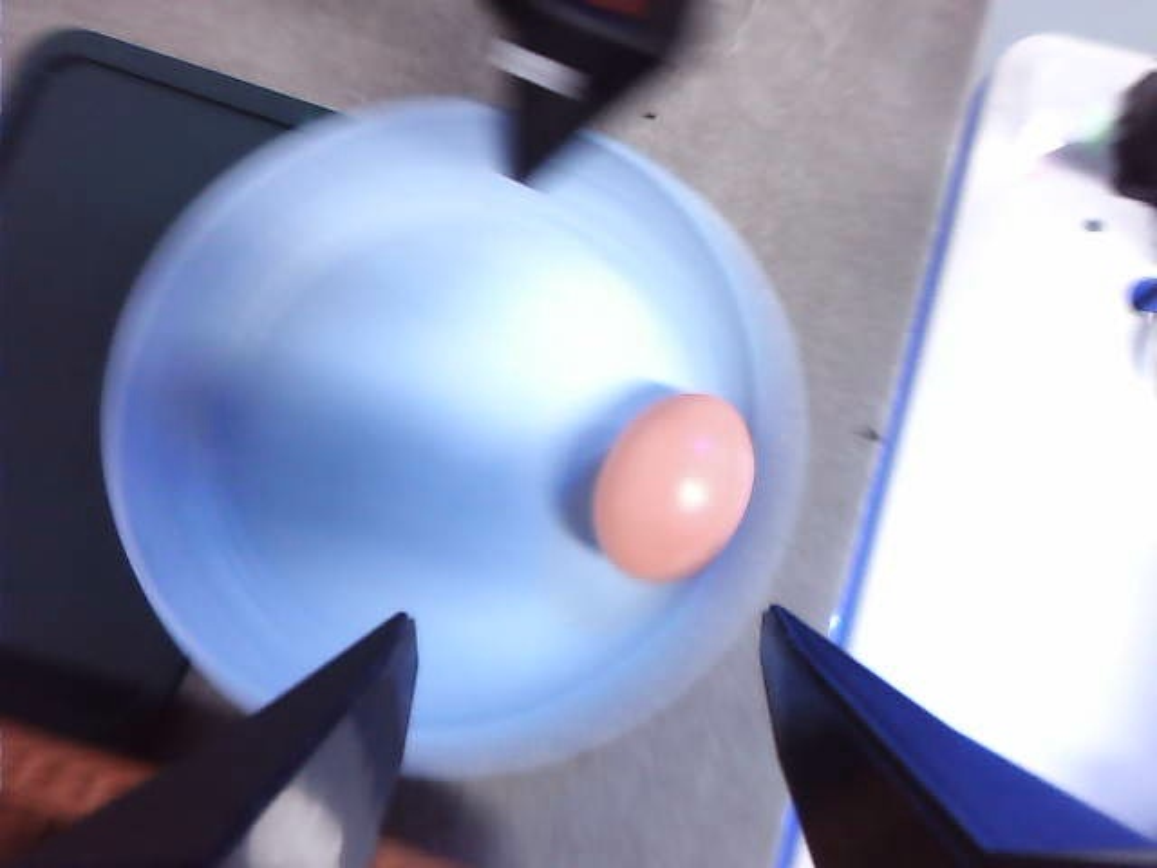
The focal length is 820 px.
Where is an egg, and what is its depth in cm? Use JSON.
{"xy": [677, 474], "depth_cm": 22.3}
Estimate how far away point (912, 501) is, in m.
0.321
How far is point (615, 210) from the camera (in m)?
0.250
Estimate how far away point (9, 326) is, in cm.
33.1
